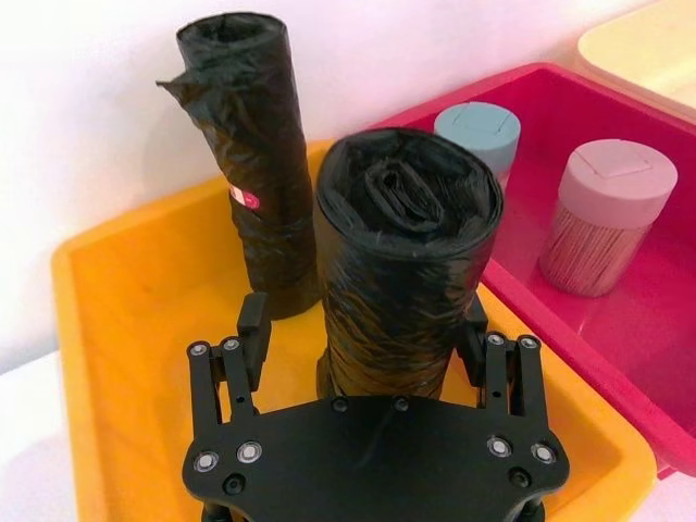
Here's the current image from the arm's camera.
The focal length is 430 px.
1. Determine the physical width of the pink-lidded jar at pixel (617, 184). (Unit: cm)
4.7
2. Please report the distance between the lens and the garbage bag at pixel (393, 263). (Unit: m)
0.091
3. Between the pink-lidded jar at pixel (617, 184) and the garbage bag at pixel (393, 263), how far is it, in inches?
7.0
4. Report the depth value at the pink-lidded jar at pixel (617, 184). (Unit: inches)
8.3
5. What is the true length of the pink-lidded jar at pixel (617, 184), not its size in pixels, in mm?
91
